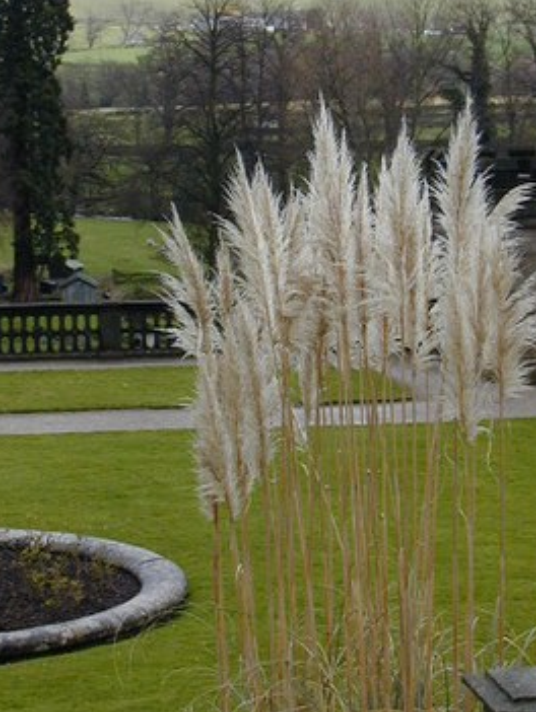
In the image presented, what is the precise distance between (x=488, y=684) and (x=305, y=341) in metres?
1.51

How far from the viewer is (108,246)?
6279 cm

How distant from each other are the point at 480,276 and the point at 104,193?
180 feet

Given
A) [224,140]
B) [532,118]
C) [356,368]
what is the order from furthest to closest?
[532,118] → [224,140] → [356,368]

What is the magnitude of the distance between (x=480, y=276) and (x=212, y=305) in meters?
1.16

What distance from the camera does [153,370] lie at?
914 inches

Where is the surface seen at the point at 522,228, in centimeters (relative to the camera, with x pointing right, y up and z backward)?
(318, 160, -2099)

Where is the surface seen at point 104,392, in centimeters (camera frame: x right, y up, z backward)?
(-204, -46, -2092)

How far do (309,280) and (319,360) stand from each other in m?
0.42

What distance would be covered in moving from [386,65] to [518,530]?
4287 cm

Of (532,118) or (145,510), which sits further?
(532,118)

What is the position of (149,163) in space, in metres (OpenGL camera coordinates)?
(-3.21, 5.21, -45.17)

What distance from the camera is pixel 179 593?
36.2 ft

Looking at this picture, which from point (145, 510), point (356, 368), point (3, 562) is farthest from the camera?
point (145, 510)

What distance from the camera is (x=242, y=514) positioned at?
610 centimetres

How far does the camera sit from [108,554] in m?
12.0

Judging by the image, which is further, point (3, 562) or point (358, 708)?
point (3, 562)

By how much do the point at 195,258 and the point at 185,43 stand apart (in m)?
39.6

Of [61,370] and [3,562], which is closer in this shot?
[3,562]

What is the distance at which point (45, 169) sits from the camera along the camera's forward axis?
42323 millimetres

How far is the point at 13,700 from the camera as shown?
911 cm

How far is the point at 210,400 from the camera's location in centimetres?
565

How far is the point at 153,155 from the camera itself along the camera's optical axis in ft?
151
